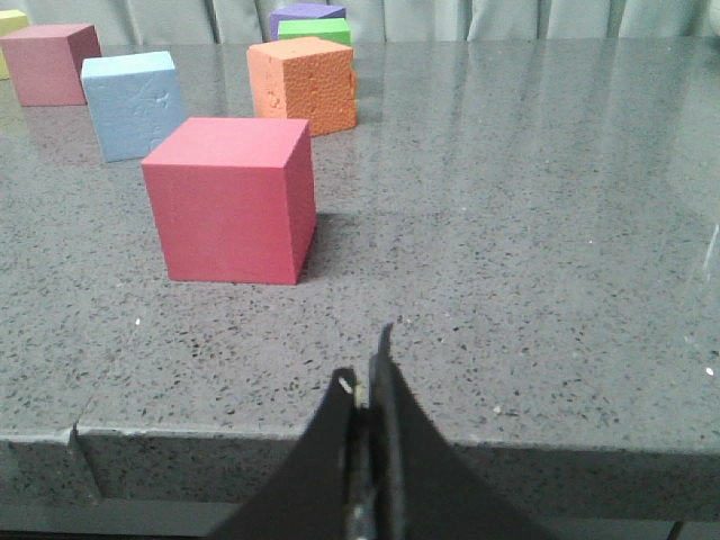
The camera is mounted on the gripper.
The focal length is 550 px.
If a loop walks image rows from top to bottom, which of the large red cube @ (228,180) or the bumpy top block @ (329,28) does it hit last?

the large red cube

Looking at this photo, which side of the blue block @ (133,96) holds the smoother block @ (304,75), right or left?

right

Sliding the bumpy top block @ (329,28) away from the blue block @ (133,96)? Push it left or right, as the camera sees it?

right

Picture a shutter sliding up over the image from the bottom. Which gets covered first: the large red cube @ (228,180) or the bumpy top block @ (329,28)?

the large red cube

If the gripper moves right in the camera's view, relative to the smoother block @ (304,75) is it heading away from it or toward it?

away from it

